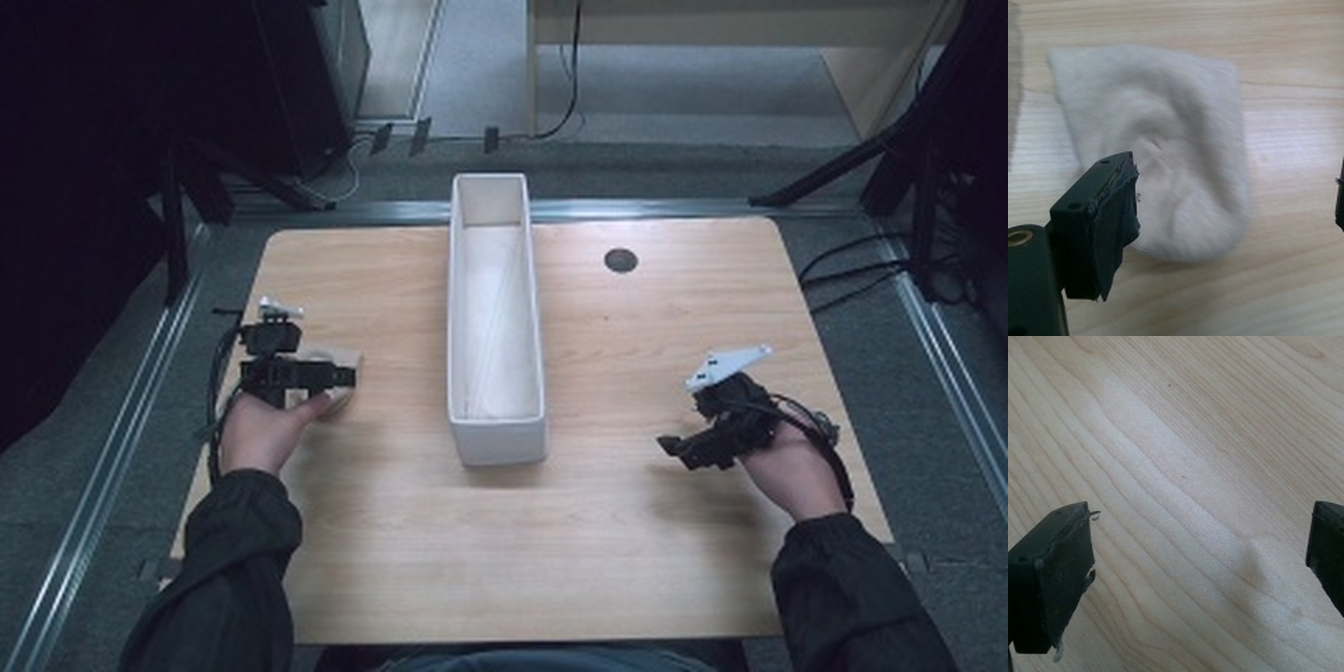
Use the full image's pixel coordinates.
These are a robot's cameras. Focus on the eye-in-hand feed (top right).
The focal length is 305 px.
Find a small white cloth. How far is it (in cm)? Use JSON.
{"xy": [1154, 147], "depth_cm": 15.4}
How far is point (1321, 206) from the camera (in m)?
0.165
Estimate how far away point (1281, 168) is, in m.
0.165
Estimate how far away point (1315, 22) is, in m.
0.186
